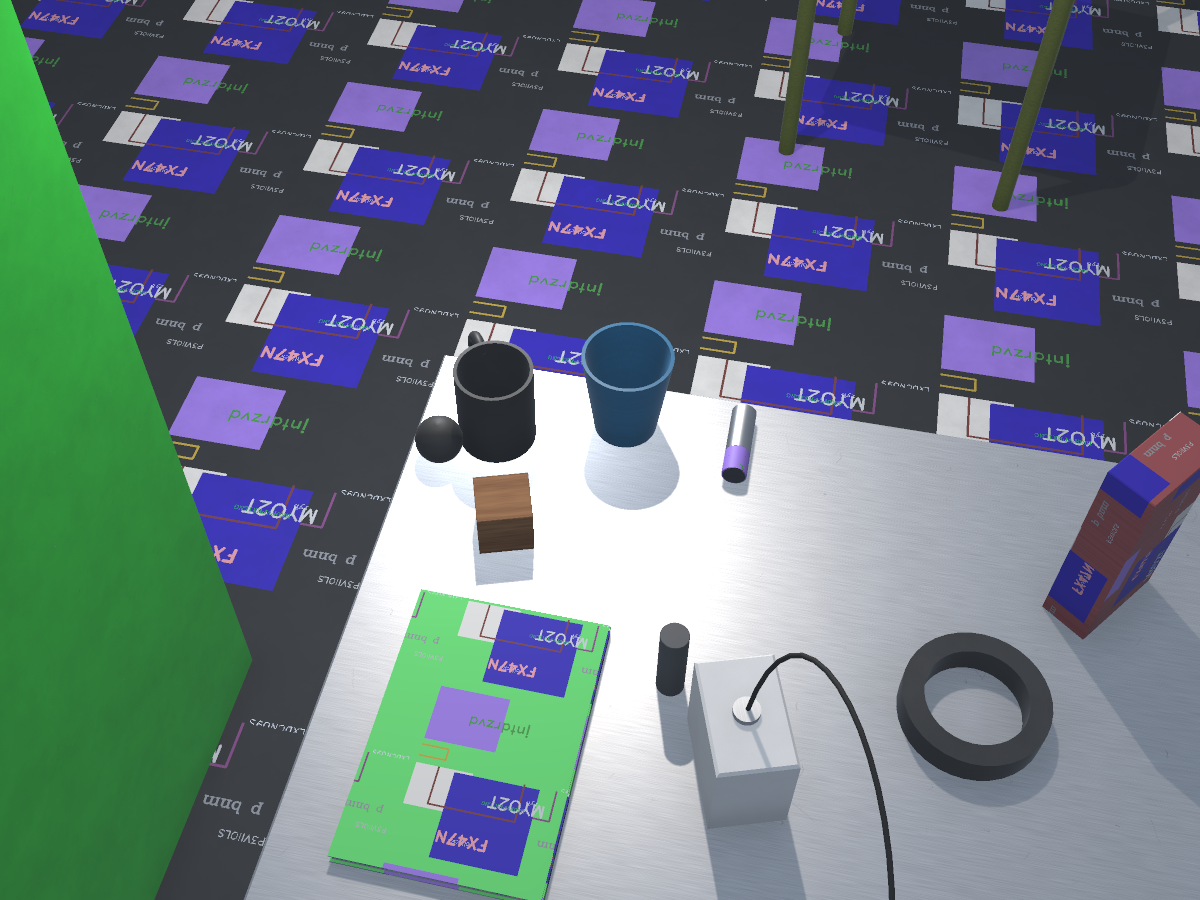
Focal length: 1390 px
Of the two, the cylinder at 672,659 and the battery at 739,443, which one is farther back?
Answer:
the battery
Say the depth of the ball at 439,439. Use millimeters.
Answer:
around 1136 millimeters
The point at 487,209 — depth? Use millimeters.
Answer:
around 2353 millimeters
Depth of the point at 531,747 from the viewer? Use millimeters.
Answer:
around 994 millimeters
